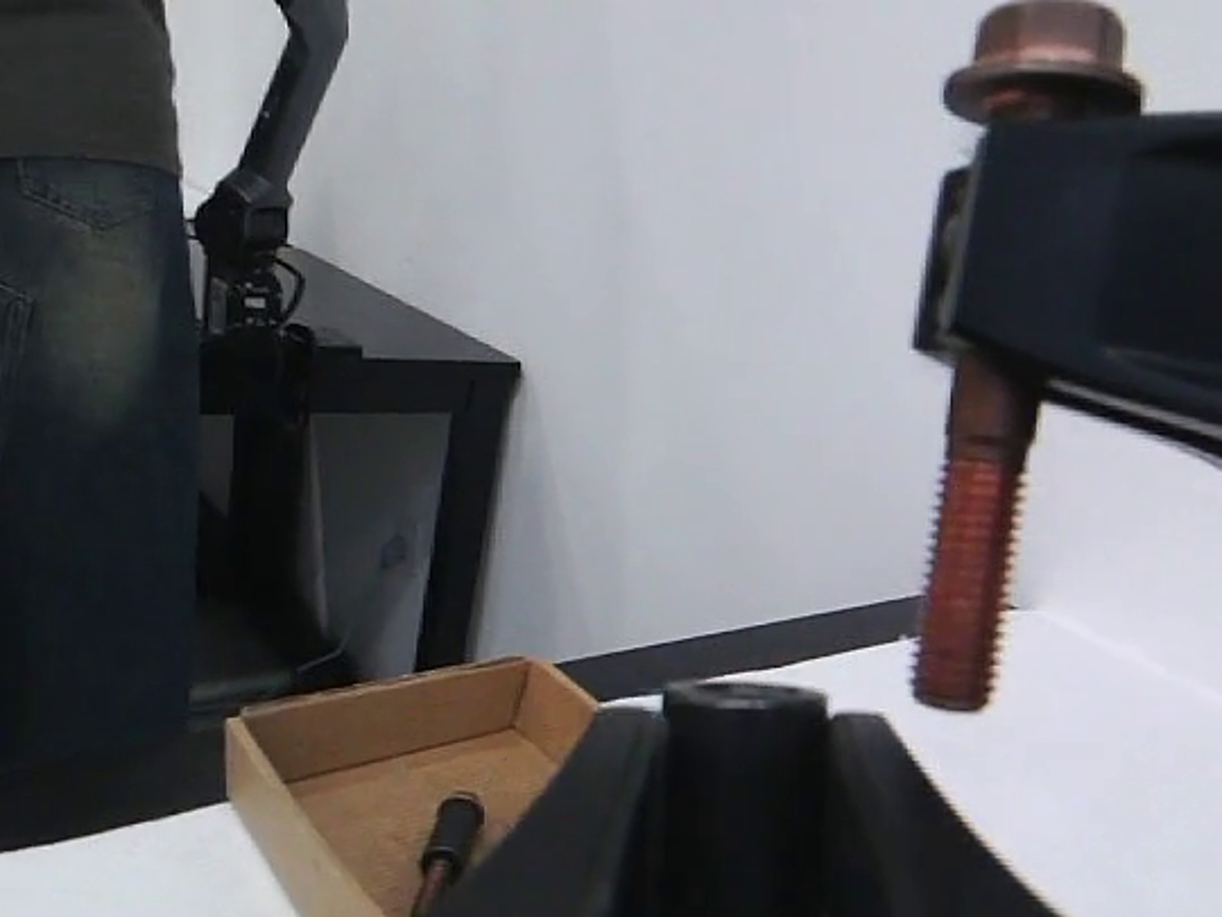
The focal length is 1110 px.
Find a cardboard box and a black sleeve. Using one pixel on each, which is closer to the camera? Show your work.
Cardboard box: pixel (284, 820), depth ~ 43.9 cm
Black sleeve: pixel (743, 884), depth ~ 10.9 cm
Depths: 10.9 < 43.9
Closer: black sleeve
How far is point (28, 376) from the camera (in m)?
0.936
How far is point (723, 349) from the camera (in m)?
1.165
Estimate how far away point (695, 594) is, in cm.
122.7
